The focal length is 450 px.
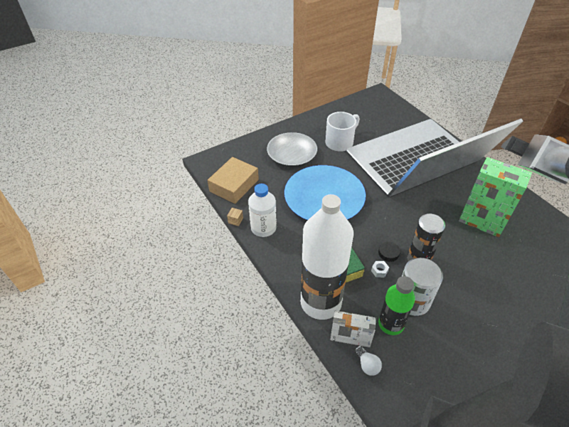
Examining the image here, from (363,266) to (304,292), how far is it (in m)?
0.163

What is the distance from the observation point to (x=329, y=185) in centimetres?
119.3

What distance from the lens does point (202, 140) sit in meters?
2.619

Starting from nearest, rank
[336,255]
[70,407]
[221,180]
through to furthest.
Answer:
1. [336,255]
2. [221,180]
3. [70,407]

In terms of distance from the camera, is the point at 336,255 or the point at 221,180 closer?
the point at 336,255

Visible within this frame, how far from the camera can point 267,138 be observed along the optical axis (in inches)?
52.44

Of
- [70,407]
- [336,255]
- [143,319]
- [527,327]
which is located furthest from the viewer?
[143,319]

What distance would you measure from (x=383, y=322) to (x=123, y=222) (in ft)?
5.390

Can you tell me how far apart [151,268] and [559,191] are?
2070mm

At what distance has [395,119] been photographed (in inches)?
54.72

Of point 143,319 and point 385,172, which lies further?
point 143,319

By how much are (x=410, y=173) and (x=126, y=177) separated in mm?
1784

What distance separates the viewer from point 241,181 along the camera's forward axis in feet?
3.769

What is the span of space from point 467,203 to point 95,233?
173.4cm

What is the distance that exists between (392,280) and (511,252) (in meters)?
0.298

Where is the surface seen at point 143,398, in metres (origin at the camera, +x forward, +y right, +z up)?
(1.639, -0.513, -0.673)

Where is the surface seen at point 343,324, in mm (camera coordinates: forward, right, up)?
(849, 112, -209)

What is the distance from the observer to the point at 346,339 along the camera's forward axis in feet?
2.921

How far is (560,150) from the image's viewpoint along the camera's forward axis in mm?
644

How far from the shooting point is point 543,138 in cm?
68.4

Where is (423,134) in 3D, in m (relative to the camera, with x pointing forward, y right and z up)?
(1.319, 0.406, 0.230)

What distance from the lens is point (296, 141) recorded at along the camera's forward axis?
1306 mm
